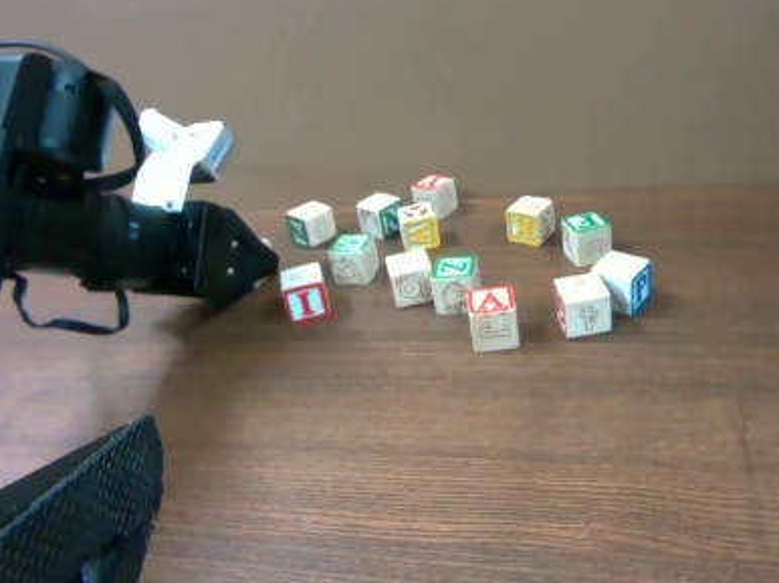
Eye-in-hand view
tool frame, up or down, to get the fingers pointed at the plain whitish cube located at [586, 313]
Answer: Down
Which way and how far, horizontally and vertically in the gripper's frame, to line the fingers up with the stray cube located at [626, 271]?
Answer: Right 9.7 cm, then down 14.2 cm
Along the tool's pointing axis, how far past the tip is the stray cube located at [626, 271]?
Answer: 31.1 cm
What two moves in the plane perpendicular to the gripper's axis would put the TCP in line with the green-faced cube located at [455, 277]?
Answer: Left 1.8 cm, then down 15.5 cm
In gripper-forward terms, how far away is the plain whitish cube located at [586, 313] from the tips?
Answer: 28.2 cm
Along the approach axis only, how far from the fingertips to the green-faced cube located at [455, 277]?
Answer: 32.6 cm
